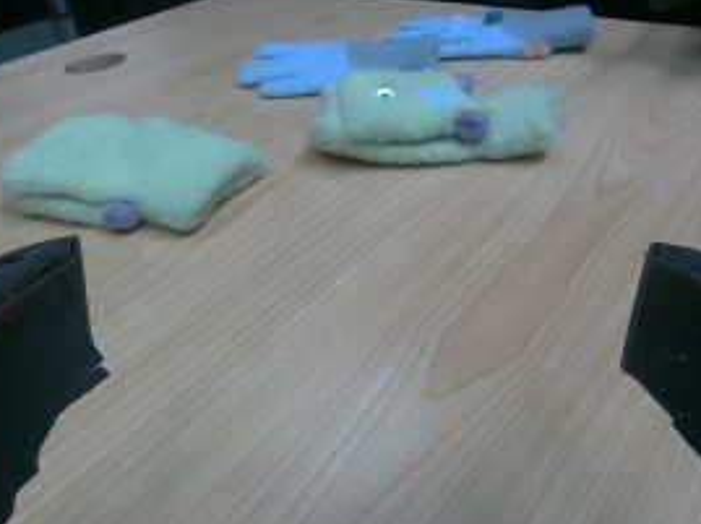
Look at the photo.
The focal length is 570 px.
Question: Which of the fuzzy blue glove at (295, 66) or the pale green plush toy at (402, 118) would a right-to-left scan of the image pass over first?
Answer: the pale green plush toy

Question: If the arm slides the fuzzy blue glove at (295, 66) to the right in the image, does that move it away from or toward the pale green plush toy at (402, 118)?
Answer: toward

